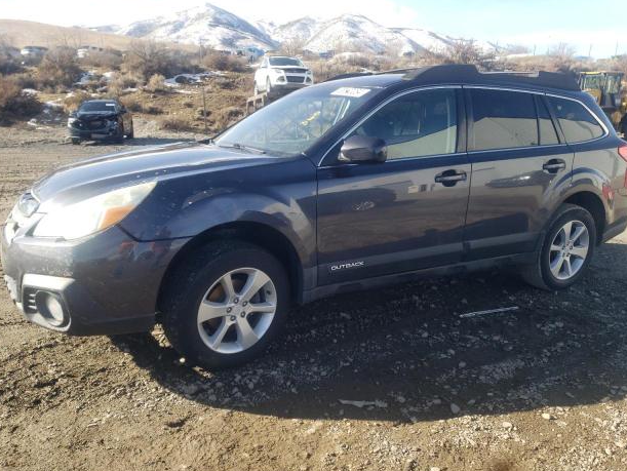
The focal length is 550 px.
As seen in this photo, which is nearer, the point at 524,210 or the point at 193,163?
the point at 193,163

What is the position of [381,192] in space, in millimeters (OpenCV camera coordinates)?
(463, -295, 3781)

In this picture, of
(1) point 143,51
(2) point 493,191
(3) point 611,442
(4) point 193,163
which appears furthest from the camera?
(1) point 143,51

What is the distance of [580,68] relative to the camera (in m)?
53.0

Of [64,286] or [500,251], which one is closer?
[64,286]

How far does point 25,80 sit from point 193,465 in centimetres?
3476

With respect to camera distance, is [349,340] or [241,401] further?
[349,340]

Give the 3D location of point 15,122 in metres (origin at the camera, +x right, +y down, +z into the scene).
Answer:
(-12.06, -4.58, 22.57)

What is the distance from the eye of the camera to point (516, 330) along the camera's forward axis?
4234 mm

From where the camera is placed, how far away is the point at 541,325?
4.34 meters

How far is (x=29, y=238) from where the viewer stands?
10.4 ft

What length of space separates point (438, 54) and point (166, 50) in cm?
2478

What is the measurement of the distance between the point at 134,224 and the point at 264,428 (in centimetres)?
131

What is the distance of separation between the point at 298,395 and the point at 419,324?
53.1 inches

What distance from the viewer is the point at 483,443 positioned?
2.88m

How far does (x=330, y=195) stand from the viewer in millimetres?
3622

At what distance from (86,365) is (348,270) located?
1.79m

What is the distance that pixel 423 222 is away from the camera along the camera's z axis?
4.00 meters

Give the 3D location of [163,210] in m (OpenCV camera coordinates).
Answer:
(-0.84, -0.14, 3.13)

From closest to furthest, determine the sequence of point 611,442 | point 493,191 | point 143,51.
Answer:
1. point 611,442
2. point 493,191
3. point 143,51

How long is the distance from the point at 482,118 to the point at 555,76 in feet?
3.92

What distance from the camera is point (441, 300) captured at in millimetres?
4738

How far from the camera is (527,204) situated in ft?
14.8
